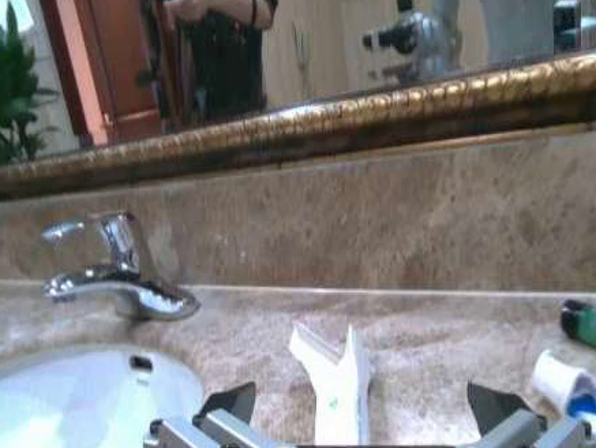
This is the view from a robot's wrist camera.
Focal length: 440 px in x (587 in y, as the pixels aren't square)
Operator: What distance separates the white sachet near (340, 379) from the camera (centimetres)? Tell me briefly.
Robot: The white sachet near (340, 379) sits 36.5 centimetres from the camera.
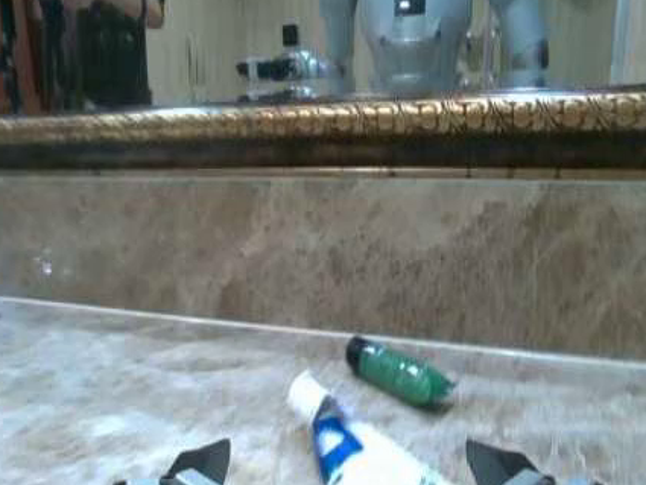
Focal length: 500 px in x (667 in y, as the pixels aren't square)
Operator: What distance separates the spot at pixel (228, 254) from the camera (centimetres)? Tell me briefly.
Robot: The spot at pixel (228, 254) sits 54.5 centimetres from the camera.
